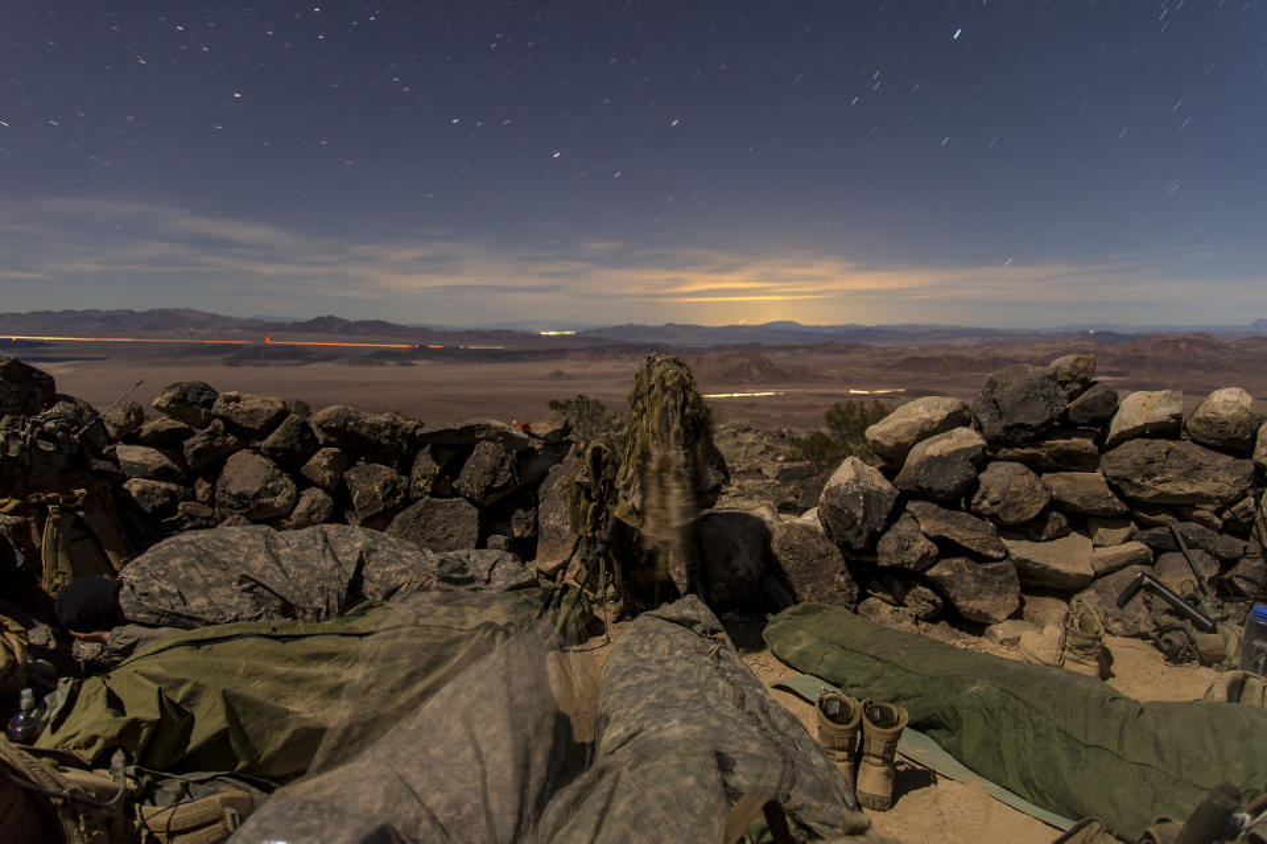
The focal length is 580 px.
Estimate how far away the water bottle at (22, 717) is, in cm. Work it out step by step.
Endpoints: (32, 688), (12, 740)
Actual size ≈ 24.6 cm
Size in the image = √((32 − 12)² + (740 − 688)²) = 56 px
Depth = focal length × actual size ÷ size in the image = 580 × 24.6 ÷ 56 = 254.8 cm
